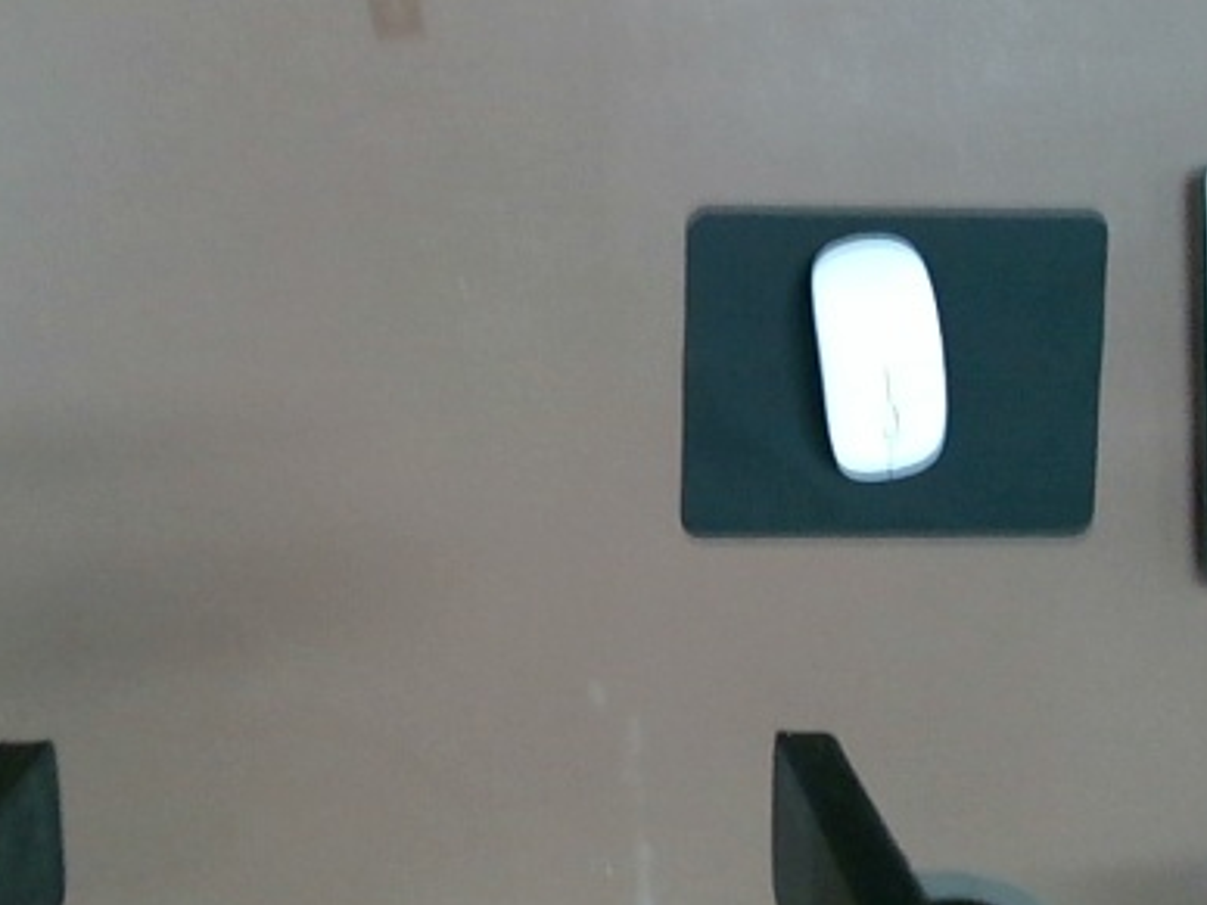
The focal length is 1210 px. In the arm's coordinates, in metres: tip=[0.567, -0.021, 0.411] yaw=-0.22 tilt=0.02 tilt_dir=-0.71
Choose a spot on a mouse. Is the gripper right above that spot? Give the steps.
Mouse: at (878, 337)
Where the gripper would land: (461, 347)
Offset right in the picture ≈ 0.197 m
Offset up in the picture ≈ 0.003 m
Picture right, in the arm's axes = (cos(yaw), sin(yaw)) = (cos(-0.22), sin(-0.22)) = (0.976, -0.218)
Picture up, in the arm's axes = (-sin(yaw), cos(yaw)) = (0.218, 0.976)
Move = offset right · picture right + offset up · picture up = 0.197 · (0.976, -0.218) + 0.003 · (0.218, 0.976) = (0.193, -0.040) m
Target = tip + move = (0.567, -0.021) + (0.193, -0.040) = (0.760, -0.061) m
Distance to move = √(0.193² + (-0.040)²) = 0.197 m
Lined up (within 0.02 m)? 0.197 ≥ 0.02, so no
